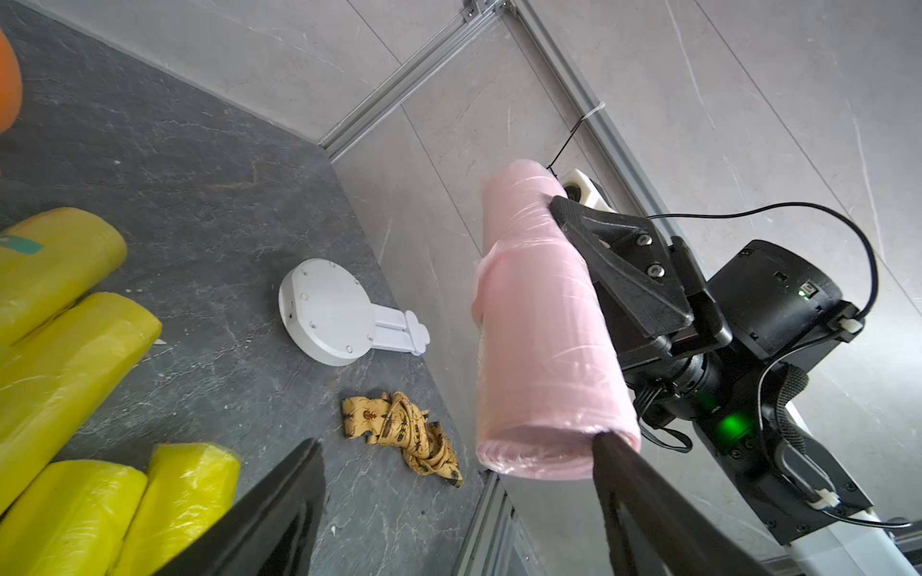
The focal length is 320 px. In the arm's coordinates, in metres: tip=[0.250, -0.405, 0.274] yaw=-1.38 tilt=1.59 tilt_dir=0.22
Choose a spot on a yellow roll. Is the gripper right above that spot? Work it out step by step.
Yellow roll: pixel (81, 543)
Where the gripper would land: (460, 457)
Error right in the picture: about -0.034 m
Error up in the picture: about 0.029 m (measured parallel to the ground, though from here the point appears below the landing spot)
Picture right, in the arm's axes = (cos(yaw), sin(yaw)) = (cos(-1.38), sin(-1.38)) = (0.190, -0.982)
Picture up, in the arm's axes = (-sin(yaw), cos(yaw)) = (0.982, 0.190)
Move = error right * picture right + error up * picture up = -0.034 * (0.190, -0.982) + 0.029 * (0.982, 0.190) = (0.022, 0.039) m
New position = tip + move = (0.250, -0.405) + (0.022, 0.039) = (0.272, -0.366) m
Distance to move = sqrt(0.022^2 + 0.039^2) = 0.045 m
Lined up (within 0.02 m)? 0.045 >= 0.02, so no
